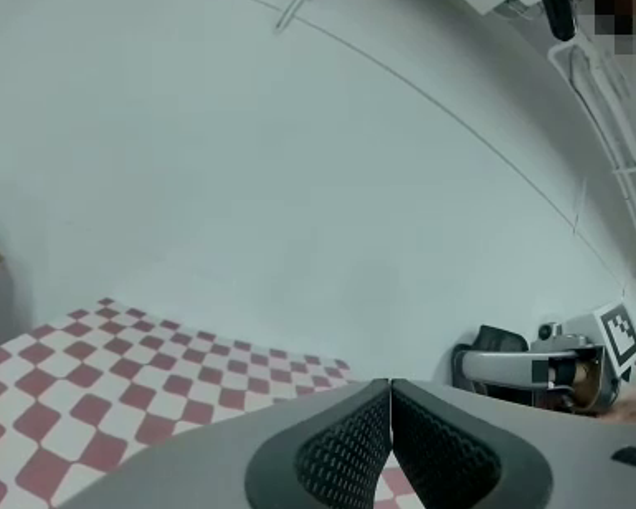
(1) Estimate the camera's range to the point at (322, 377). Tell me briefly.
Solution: Looks like 0.862 metres.
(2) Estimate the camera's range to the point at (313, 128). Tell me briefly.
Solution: Looks like 0.979 metres.
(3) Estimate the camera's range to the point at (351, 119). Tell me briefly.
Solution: Looks like 1.003 metres.
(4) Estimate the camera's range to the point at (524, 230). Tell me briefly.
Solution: Looks like 1.255 metres.
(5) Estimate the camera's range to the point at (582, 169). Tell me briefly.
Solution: Looks like 1.377 metres.
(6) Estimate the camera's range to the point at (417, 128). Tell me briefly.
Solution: Looks like 1.062 metres.
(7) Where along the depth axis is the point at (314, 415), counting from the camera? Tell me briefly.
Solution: Somewhere near 0.077 metres.
